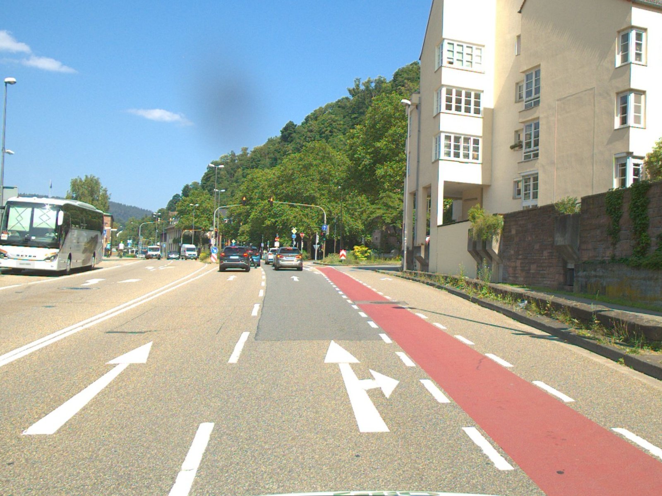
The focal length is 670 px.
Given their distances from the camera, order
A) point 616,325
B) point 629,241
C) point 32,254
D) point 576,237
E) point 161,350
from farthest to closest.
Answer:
point 32,254 → point 576,237 → point 629,241 → point 616,325 → point 161,350

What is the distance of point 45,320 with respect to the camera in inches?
533

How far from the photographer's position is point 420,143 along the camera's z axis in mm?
43876

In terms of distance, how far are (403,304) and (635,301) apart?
5.99 metres

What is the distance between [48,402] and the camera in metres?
6.51

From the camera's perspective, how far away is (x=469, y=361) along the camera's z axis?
895 centimetres

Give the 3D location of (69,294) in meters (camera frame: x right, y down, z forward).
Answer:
(-8.01, 1.36, 20.73)

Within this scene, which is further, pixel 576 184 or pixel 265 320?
pixel 576 184

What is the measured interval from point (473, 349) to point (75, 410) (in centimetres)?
577

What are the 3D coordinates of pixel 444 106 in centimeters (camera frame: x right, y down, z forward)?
(677, -808, 3979)

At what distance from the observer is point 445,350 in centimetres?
983

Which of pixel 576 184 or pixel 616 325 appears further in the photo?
pixel 576 184

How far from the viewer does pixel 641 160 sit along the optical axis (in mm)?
29395

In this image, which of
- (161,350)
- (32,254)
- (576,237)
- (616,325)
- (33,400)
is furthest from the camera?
(32,254)

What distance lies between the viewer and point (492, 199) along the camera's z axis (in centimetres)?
4053

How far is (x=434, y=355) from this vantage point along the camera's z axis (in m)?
9.43

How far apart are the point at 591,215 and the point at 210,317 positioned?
13.7m

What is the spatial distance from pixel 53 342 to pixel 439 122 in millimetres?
32450

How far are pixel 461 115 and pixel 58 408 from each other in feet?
120

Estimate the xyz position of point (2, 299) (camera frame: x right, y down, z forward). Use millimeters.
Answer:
(-8970, 1352, 18545)

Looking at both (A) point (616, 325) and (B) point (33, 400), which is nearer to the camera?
(B) point (33, 400)

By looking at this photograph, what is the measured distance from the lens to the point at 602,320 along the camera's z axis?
11.2m

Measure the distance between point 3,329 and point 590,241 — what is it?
17.2 metres
